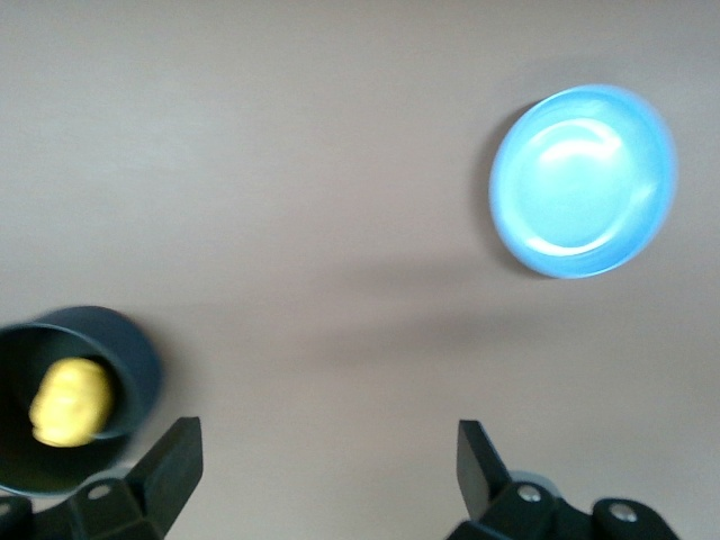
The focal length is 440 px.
the plate depth value:
48 cm
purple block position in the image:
not in this picture
